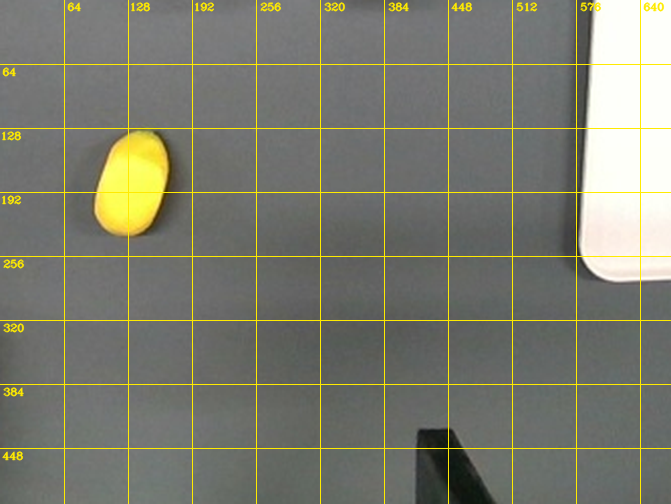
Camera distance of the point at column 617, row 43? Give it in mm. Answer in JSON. {"estimate_mm": 624}
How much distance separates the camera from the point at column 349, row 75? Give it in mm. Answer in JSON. {"estimate_mm": 604}
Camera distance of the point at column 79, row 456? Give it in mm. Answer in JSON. {"estimate_mm": 670}
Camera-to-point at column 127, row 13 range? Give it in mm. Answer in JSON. {"estimate_mm": 565}
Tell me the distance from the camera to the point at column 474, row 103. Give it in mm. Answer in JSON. {"estimate_mm": 625}
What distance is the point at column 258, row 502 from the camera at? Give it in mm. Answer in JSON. {"estimate_mm": 707}
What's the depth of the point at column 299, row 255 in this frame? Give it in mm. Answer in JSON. {"estimate_mm": 643}
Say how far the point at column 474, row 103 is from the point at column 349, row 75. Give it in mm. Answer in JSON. {"estimate_mm": 102}
